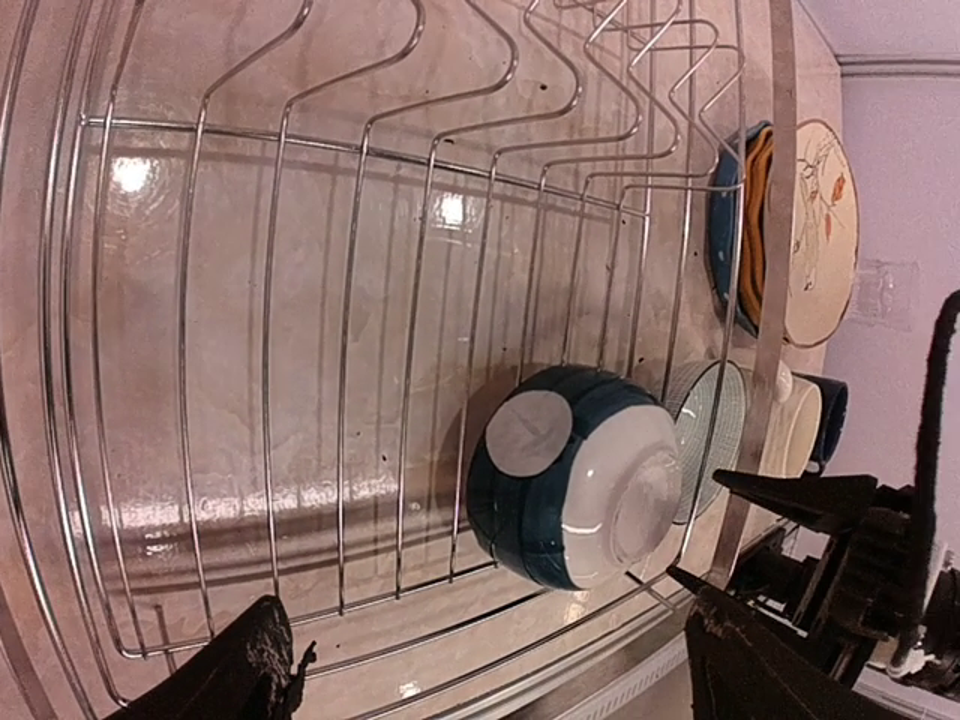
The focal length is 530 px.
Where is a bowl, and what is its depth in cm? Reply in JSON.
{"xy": [575, 465], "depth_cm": 20.9}
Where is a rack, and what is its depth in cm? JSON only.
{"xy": [327, 225], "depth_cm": 20.5}
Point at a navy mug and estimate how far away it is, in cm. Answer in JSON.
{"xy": [834, 390], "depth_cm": 45.4}
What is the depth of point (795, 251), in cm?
38.5
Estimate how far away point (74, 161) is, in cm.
13.8
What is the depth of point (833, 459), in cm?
71.0
